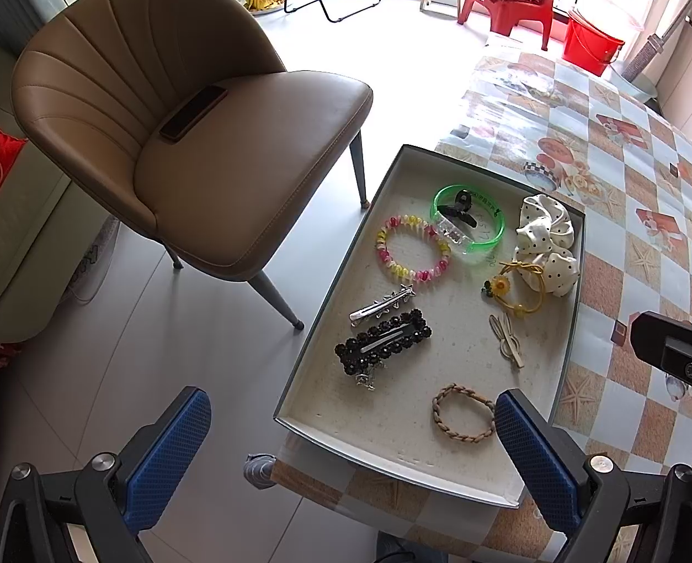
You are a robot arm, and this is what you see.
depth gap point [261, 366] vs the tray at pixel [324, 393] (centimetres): 59.4
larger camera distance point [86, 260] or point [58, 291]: point [86, 260]
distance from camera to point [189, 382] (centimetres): 86.7
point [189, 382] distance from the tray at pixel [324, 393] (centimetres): 75.1
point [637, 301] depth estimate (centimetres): 28.0
